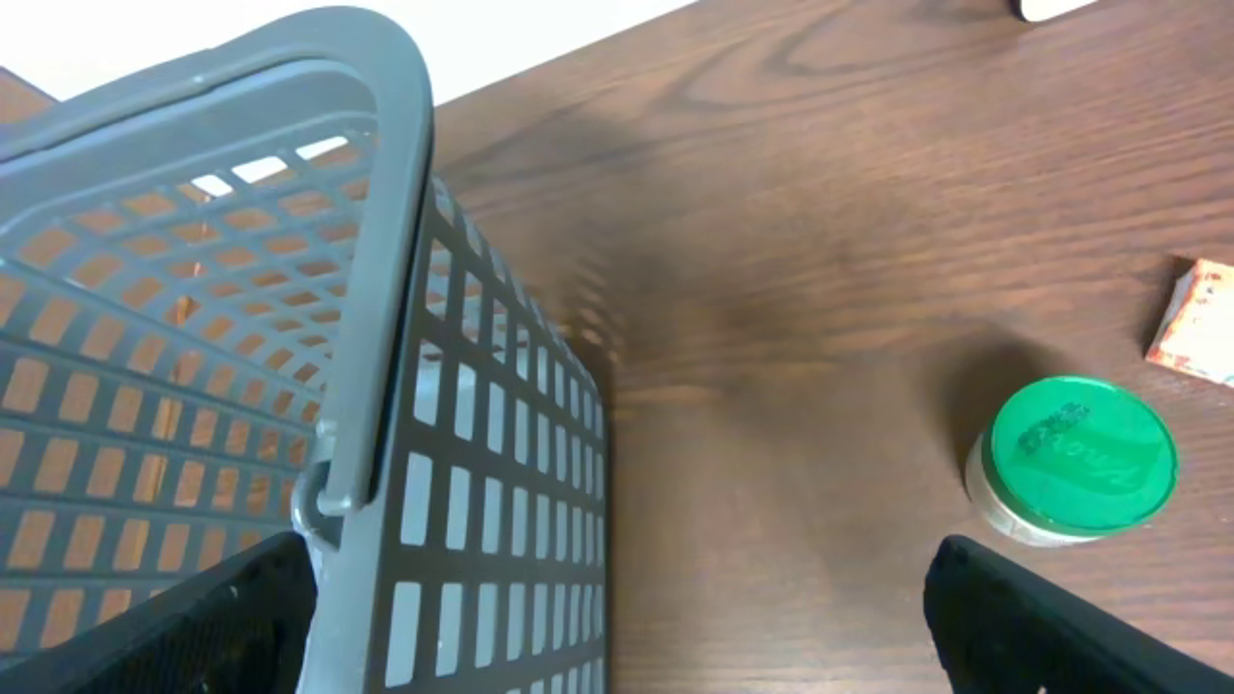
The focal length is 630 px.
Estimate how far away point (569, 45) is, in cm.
56.6
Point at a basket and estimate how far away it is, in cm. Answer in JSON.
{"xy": [290, 359], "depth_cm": 42.6}
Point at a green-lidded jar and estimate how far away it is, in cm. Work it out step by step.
Position in the image: (1073, 459)
Endpoints: (1057, 379), (1083, 540)
Size in the image = √((1083 - 1057)² + (540 - 379)²) = 163 px
Real size ≈ 6.7 cm
Depth = focal length × real size / size in the image = 630 × 6.7 / 163 = 25.9 cm
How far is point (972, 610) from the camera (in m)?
0.08
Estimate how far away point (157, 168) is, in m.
0.26
